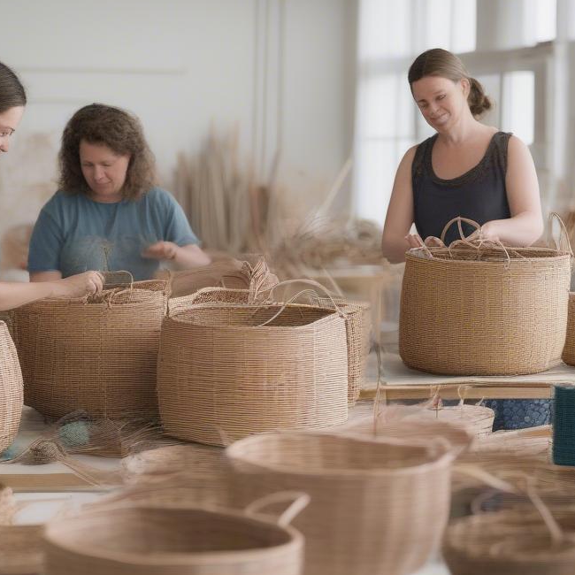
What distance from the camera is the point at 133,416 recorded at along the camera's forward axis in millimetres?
2371

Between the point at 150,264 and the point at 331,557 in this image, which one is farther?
the point at 150,264

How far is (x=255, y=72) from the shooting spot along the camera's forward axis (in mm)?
7504

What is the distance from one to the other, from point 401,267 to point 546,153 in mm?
1001

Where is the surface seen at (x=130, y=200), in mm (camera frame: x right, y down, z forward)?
(-469, -260, 3606)

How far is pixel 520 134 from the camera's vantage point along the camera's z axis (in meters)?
5.71

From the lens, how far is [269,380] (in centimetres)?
209

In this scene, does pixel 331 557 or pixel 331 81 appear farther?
pixel 331 81

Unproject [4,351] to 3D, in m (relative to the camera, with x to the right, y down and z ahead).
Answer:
(-0.50, 0.11, 2.13)

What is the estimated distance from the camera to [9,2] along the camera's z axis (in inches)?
273

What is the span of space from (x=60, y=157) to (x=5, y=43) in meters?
3.57

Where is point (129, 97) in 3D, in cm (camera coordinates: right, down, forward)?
(-95, -114, 721)

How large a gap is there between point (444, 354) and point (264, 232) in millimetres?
4234

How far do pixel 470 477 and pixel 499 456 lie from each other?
0.28 metres

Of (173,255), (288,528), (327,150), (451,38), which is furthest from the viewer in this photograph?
(327,150)

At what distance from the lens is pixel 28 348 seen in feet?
7.85

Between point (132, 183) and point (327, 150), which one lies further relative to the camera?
point (327, 150)

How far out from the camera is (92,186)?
11.7ft

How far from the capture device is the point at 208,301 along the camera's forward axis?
2587mm

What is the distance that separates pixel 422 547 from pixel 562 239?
1763mm

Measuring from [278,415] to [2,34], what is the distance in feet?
17.6

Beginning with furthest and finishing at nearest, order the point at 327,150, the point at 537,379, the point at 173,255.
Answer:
the point at 327,150 > the point at 173,255 > the point at 537,379

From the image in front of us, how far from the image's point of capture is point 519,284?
2653 millimetres
